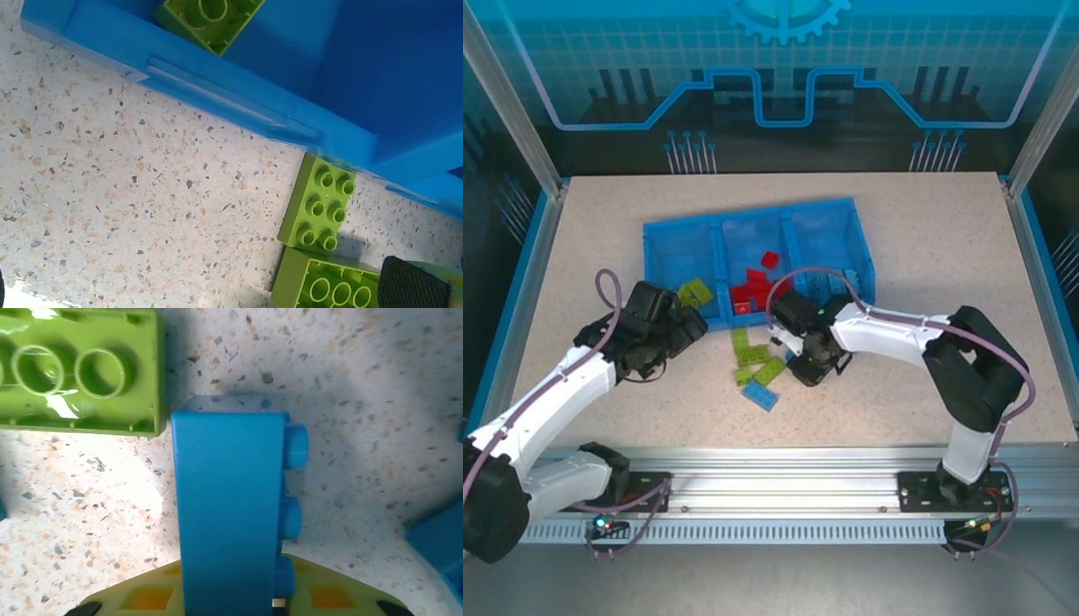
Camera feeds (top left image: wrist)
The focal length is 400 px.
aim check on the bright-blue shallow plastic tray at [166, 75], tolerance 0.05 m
yes

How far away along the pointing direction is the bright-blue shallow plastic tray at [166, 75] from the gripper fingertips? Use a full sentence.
Along the gripper's pointing direction, the bright-blue shallow plastic tray at [166, 75] lies ahead of the fingertips by 2.2 in.

